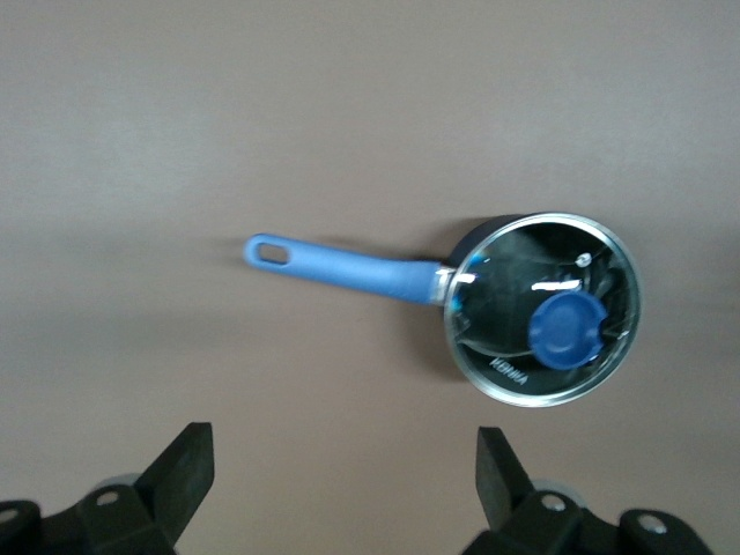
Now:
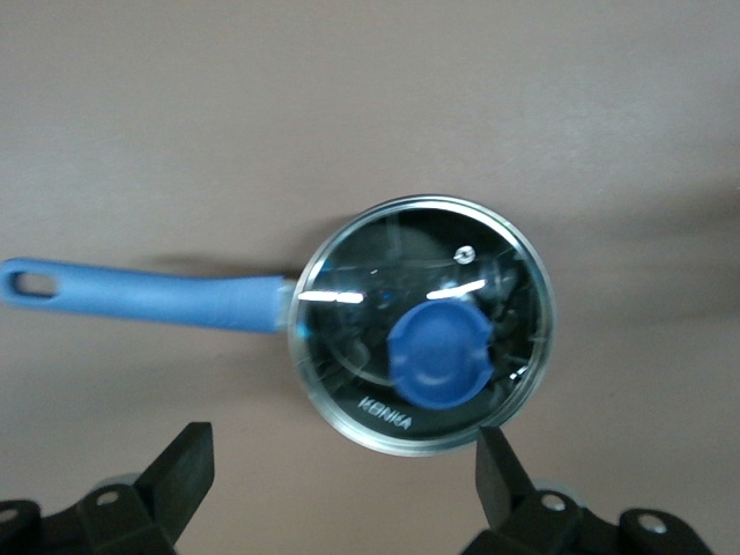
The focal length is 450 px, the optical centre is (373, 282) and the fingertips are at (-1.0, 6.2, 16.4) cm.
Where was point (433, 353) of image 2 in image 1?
[559, 329]
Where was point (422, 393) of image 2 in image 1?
[549, 357]
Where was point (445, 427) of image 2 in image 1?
[551, 386]
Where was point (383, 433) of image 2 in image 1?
[504, 387]
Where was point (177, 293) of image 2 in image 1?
[370, 269]
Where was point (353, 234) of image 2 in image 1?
[502, 236]
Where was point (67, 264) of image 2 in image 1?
[298, 240]
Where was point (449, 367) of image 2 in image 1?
[569, 340]
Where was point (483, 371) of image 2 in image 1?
[596, 345]
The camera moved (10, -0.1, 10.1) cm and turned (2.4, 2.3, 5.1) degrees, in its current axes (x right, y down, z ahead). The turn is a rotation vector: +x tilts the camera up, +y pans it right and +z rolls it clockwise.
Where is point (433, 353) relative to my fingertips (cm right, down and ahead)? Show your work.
Same point in image 1: (559, 329)
Lens distortion: small
With the camera's turn undone = (559, 329) rotated by (-2.4, -2.3, -5.1) degrees = (543, 331)
Shift in x = 543 − 433 = 110 px
Pixels from centre = 543 − 373 = 170 px
Depth = (focal length × move right − pixels from centre × move ahead) ÷ shift = (450 × 10 − 170 × 10.1) ÷ 110 = (4500 − 1717) ÷ 110 = 2783 ÷ 110 = 25.3 cm
Right of the camera = (x − centre x) × depth ÷ focal length = (433 − 373) × 25.3 ÷ 450 = 3.4 cm
Down from the camera = (y − centre y) × depth ÷ focal length = (353 − 282) × 25.3 ÷ 450 = 4.0 cm
From the fingertips = (right, down, depth) − fingertips = (3.4, 4.0, 25.3) − (-1.0, 6.2, 16.4) = (4.4, -2.2, 8.9) cm
Would the fingertips close on that exact spot? no
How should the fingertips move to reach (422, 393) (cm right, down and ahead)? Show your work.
Same point in image 1: (549, 357)
Lens distortion: small
With the camera's turn undone = (549, 357) rotated by (-2.4, -2.3, -5.1) degrees = (536, 360)
Shift in x = 536 − 422 = 114 px
Pixels from centre = 536 − 373 = 163 px
Depth = (focal length × move right − pixels from centre × move ahead) ÷ shift = (450 × 10 − 163 × 10.1) ÷ 114 = (4500 − 1646.3) ÷ 114 = 2853.7 ÷ 114 = 25.0 cm
Right of the camera = (x − centre x) × depth ÷ focal length = (422 − 373) × 25.0 ÷ 450 = 2.7 cm
Down from the camera = (y − centre y) × depth ÷ focal length = (393 − 282) × 25.0 ÷ 450 = 6.2 cm
From the fingertips = (right, down, depth) − fingertips = (2.7, 6.2, 25.0) − (-1.0, 6.2, 16.4) = (3.7, 0.0, 8.6) cm
Would the fingertips close on that exact spot? no
